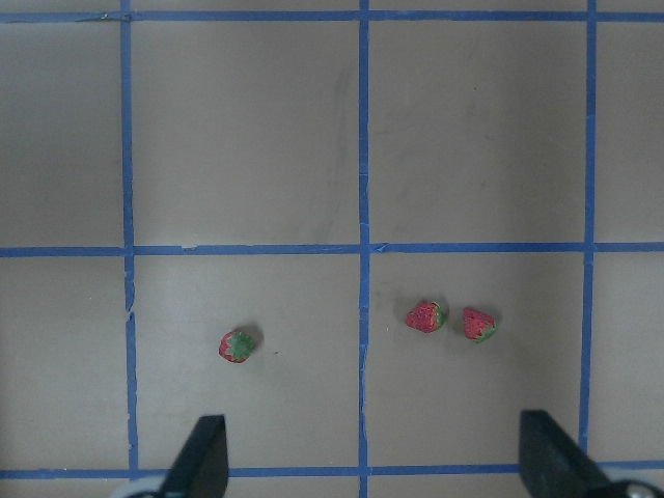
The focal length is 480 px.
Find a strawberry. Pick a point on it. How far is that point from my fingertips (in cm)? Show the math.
Where the fingertips would meet: pixel (369, 424), depth ≈ 16.0 cm
Strawberry: pixel (425, 316), depth ≈ 48.1 cm
Forward = object depth - fingertip depth = 48.1 - 16.0 = 32.1 cm
Right of the fingertips ≈ 8.0 cm
Down from the fingertips ≈ 0.8 cm
Distance = √(forward² + right² + down²) = √(32.1² + 8.0² + 0.8²) = 33.1 cm
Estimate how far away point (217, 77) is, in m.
0.489
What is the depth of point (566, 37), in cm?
49.2
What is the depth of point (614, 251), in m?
0.504
